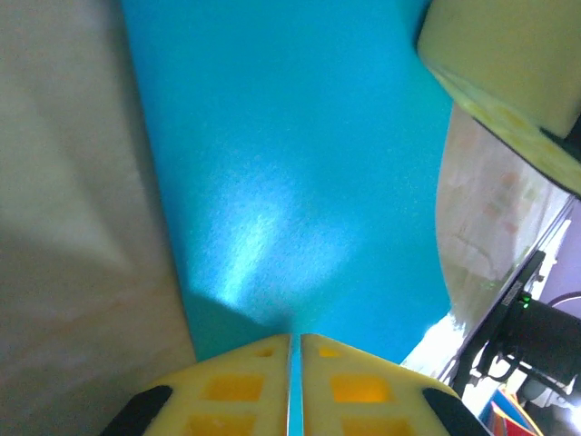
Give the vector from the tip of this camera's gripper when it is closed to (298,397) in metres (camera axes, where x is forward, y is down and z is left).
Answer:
(0.010, 0.024, -0.001)

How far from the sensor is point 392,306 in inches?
5.51

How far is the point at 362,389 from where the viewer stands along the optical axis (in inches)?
2.83

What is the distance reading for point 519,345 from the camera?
0.33 metres

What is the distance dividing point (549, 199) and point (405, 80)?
0.34 metres

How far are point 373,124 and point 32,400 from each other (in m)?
0.09

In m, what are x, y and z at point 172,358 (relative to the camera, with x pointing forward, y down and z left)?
(0.068, 0.027, 0.023)

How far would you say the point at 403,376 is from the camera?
6.8 cm

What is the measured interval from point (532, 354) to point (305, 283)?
13.34 inches

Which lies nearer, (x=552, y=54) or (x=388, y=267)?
(x=552, y=54)

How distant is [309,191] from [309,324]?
0.133 ft

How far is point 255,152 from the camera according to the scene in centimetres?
6.5

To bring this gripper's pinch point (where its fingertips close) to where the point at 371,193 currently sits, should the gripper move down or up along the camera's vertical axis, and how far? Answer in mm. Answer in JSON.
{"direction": "up", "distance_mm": 36}

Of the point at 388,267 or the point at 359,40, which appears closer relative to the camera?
the point at 359,40

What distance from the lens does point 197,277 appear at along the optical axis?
65 millimetres

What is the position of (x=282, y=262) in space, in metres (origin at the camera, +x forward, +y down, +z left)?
(0.082, 0.010, 0.002)

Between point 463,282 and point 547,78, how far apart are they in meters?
0.17

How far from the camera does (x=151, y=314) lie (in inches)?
2.40

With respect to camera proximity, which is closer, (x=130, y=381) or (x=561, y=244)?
(x=130, y=381)

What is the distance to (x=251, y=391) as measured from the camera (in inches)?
2.80

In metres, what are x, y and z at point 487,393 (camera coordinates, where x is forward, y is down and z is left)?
(0.530, 0.264, -0.295)

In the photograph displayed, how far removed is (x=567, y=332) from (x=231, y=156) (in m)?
0.38

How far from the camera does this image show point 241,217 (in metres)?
0.07

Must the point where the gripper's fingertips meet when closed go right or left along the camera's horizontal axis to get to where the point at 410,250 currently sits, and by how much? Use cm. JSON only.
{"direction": "right", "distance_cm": 4.4}

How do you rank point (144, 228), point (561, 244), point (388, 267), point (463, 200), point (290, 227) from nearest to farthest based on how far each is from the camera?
point (144, 228)
point (290, 227)
point (388, 267)
point (463, 200)
point (561, 244)

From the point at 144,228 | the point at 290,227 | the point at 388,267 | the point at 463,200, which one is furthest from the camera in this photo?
the point at 463,200

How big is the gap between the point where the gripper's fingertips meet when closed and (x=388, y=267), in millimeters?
46
